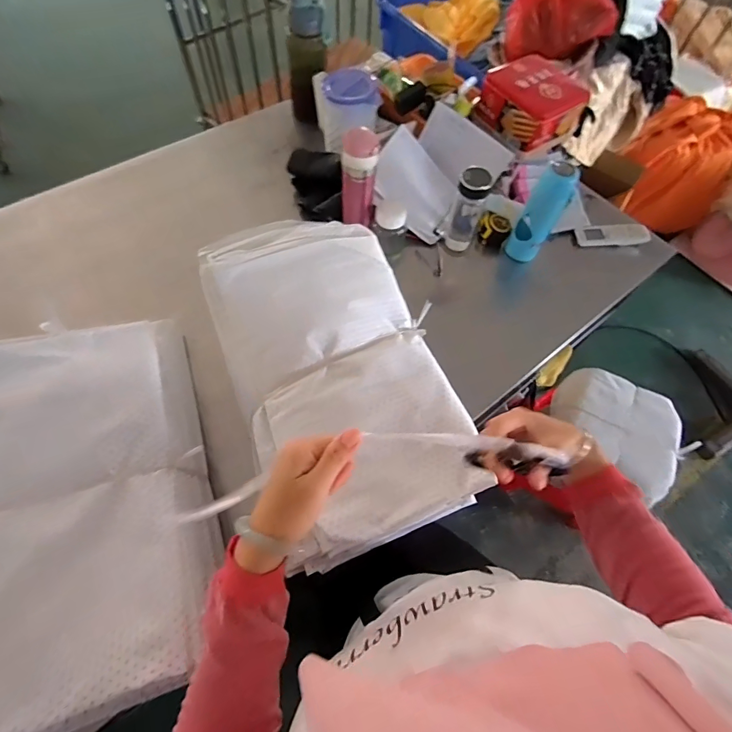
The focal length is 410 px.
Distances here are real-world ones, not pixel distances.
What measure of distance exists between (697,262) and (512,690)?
233.9 cm

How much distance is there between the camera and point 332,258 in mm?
659

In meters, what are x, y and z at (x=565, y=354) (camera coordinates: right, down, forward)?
(0.517, -0.029, 1.051)

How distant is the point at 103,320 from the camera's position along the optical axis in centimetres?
89.0

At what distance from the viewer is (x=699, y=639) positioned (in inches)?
10.05

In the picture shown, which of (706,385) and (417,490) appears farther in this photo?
(706,385)

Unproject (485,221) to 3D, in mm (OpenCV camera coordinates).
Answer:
(265, -321, 902)

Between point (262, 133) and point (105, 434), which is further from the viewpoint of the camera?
point (262, 133)

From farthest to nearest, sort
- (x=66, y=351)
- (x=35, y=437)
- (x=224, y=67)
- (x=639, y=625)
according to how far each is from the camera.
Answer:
(x=224, y=67), (x=66, y=351), (x=35, y=437), (x=639, y=625)

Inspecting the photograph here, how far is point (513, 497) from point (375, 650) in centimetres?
121.1

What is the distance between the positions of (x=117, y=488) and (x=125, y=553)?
0.275 feet

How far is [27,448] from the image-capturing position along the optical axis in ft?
1.683

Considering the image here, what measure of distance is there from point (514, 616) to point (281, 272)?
536 mm

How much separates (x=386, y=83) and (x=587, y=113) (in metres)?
0.708

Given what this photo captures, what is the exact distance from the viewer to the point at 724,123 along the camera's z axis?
1623mm

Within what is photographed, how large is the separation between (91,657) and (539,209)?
3.180ft

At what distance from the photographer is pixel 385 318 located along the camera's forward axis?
0.643 meters

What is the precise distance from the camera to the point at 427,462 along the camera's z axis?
0.535 meters

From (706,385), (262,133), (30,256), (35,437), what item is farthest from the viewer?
(706,385)

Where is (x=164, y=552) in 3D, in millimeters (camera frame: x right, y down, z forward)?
(-231, 214, 465)

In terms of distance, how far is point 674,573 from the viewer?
385 millimetres

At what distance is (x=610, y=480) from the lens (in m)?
0.429
